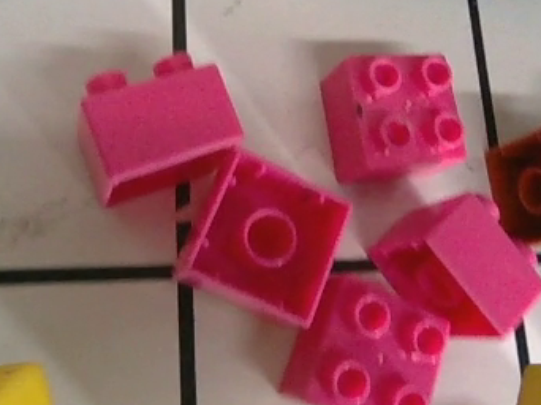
### If you had to point to where the pink brick located at (366, 359) is, would you point left or right of centre?
right

### Would tapping the magenta brick located at (446, 257) from the right move it closer to the middle of the image?
yes

